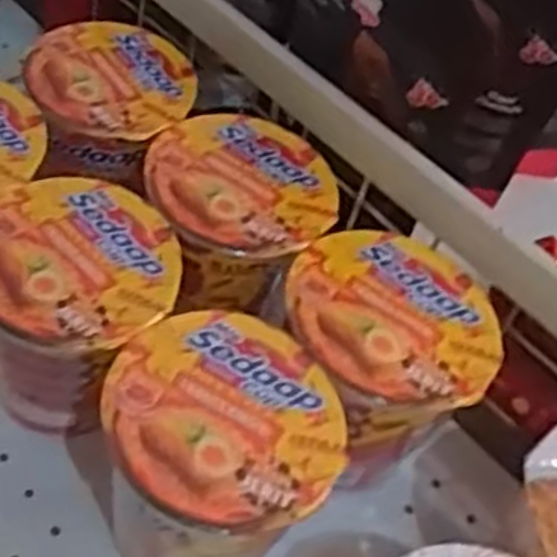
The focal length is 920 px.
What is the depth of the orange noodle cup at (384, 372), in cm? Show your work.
Edges: (324, 236), (421, 444)
Physical size ≈ 12.5 cm
Size in pixels = √((421 - 324)² + (444 - 236)²) = 230 px
Depth = focal length × physical size / size in pixels = 920 × 12.5 / 230 = 50.0 cm
